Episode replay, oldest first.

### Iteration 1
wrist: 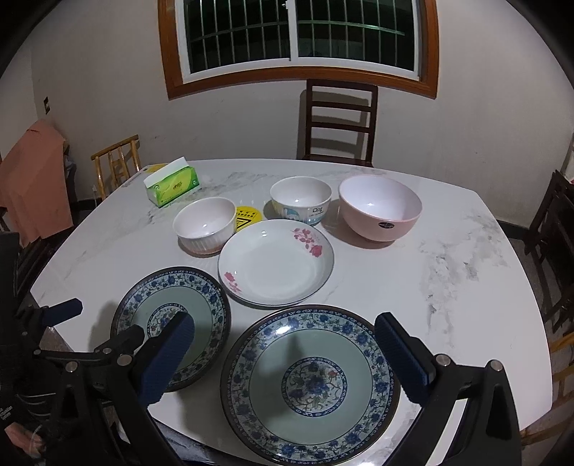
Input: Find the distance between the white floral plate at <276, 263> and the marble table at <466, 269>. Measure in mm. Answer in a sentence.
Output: My estimate is 361 mm.
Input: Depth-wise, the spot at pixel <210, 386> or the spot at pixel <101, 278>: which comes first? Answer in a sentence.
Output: It's the spot at pixel <210, 386>.
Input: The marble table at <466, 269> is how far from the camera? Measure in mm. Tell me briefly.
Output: Estimated at 310 mm.

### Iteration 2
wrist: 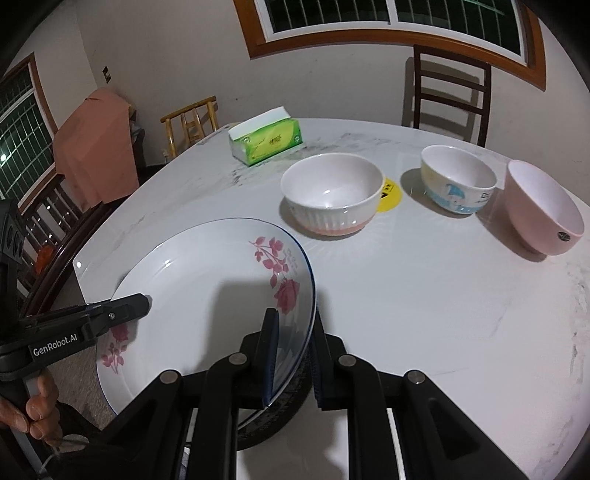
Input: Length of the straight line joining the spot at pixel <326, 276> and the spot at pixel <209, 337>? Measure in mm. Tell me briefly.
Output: Looks like 129 mm.
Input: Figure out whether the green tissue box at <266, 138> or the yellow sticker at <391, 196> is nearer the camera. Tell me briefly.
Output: Closer: the yellow sticker
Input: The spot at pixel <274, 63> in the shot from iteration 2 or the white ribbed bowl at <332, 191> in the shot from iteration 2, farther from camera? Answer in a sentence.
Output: I'd go with the spot at pixel <274, 63> in the shot from iteration 2.
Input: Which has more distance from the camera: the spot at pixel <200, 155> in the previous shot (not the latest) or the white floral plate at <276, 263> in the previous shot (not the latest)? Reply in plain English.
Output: Looks like the spot at pixel <200, 155> in the previous shot (not the latest).

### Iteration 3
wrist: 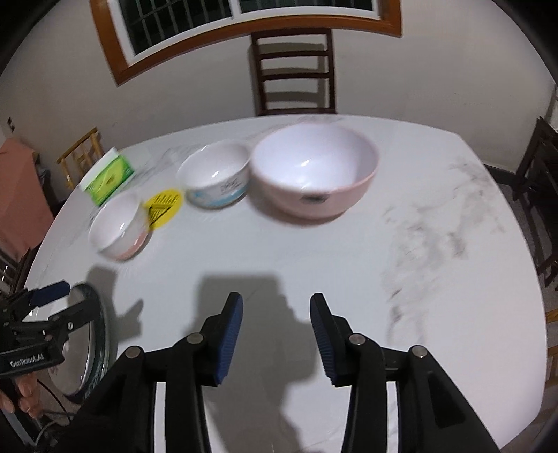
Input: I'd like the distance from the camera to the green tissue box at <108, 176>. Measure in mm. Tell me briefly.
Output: Maybe 385 mm.
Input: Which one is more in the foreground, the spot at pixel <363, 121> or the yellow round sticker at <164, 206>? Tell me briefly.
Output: Looks like the yellow round sticker at <164, 206>.
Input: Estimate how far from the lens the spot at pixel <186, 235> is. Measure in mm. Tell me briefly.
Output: 290 mm.
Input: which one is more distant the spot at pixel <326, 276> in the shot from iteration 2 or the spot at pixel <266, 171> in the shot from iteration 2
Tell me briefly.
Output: the spot at pixel <266, 171> in the shot from iteration 2

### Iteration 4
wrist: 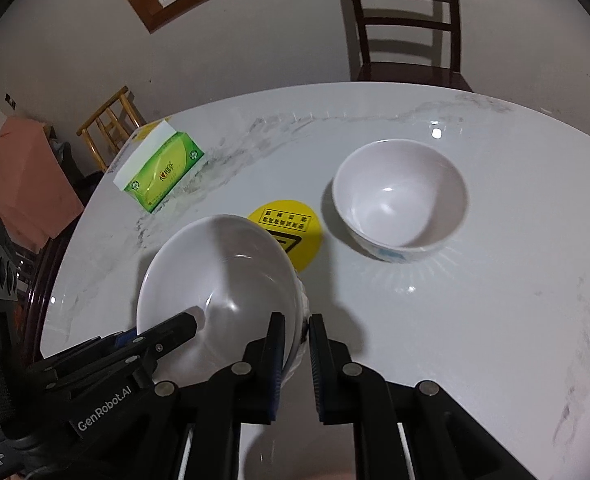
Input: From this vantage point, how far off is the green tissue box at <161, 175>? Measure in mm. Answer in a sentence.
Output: It's about 340 mm away.
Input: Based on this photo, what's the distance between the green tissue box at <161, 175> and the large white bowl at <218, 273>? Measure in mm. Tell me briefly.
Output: ~258 mm
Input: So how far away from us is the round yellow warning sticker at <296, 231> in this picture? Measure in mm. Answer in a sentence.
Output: I'd say 265 mm.

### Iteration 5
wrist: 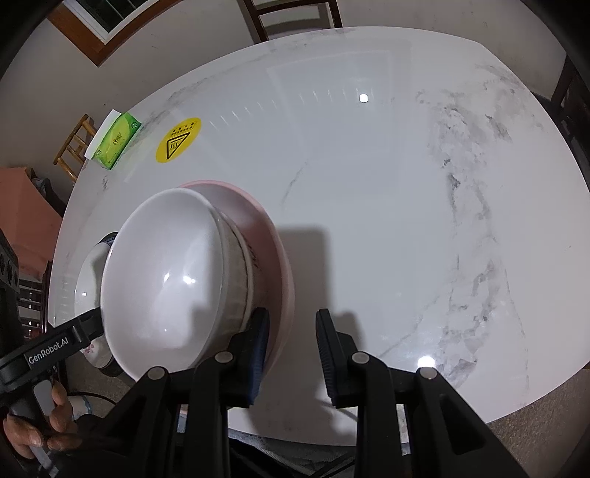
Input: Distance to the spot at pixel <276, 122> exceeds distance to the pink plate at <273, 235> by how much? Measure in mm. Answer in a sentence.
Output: I'd say 114 mm.
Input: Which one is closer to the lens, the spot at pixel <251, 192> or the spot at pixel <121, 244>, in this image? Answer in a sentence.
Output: The nearer one is the spot at pixel <121, 244>.
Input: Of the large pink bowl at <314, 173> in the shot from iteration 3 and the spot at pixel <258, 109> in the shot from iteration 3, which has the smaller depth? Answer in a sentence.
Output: That's the large pink bowl at <314, 173> in the shot from iteration 3.
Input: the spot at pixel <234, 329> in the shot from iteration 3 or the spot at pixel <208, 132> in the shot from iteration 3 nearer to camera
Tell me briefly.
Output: the spot at pixel <234, 329> in the shot from iteration 3
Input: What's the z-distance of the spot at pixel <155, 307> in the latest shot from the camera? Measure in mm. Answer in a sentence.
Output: It's about 143 mm away.
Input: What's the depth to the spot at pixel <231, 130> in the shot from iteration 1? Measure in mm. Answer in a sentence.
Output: The spot at pixel <231, 130> in the shot from iteration 1 sits about 1128 mm away.
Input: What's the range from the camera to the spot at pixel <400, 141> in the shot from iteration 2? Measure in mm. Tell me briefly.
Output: 398 mm.
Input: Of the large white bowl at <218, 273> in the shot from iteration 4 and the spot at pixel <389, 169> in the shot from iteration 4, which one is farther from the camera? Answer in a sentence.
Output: The spot at pixel <389, 169> in the shot from iteration 4 is more distant.
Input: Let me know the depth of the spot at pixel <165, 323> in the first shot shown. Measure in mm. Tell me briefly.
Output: Depth: 270 mm.
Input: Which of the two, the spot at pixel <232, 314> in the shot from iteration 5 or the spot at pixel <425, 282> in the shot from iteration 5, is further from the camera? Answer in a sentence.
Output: The spot at pixel <425, 282> in the shot from iteration 5, it's more distant.
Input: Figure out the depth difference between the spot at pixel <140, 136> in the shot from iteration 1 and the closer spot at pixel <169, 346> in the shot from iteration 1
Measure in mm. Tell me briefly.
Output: Approximately 1110 mm.
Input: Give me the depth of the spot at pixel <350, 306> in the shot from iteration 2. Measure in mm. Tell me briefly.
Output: Around 200 mm.
